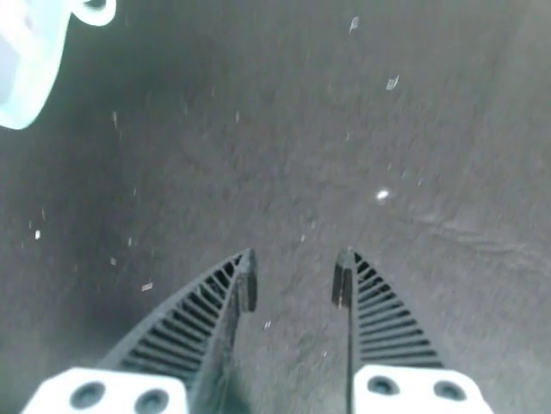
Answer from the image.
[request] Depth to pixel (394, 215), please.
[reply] 31.6 cm.
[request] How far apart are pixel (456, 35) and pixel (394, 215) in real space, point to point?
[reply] 16.5 cm.
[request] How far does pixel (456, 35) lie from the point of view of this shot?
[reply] 33.5 cm.
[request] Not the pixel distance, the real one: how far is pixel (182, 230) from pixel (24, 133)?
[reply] 13.8 cm.
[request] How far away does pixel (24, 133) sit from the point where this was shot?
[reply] 29.1 cm.
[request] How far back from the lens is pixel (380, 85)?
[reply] 32.4 cm.
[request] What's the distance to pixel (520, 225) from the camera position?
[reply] 32.7 cm.
